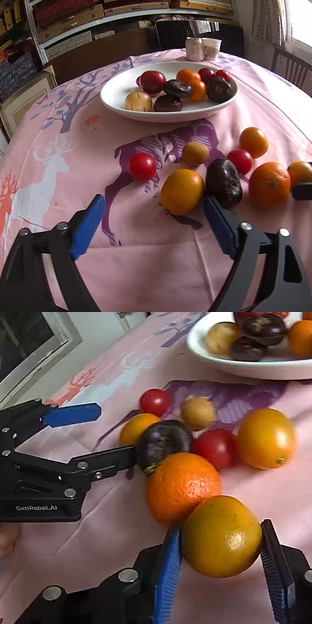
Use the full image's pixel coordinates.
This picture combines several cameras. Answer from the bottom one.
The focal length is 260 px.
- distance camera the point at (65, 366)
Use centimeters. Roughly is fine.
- It's 125 centimeters away.
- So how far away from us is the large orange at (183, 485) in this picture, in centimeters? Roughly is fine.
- 13 centimeters, roughly.
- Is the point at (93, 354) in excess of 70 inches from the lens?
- Nope
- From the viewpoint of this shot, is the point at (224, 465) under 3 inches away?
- Nope
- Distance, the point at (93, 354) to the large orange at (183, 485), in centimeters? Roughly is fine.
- Around 142 centimeters.
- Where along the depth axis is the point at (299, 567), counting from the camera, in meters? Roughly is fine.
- 0.07 meters or so.
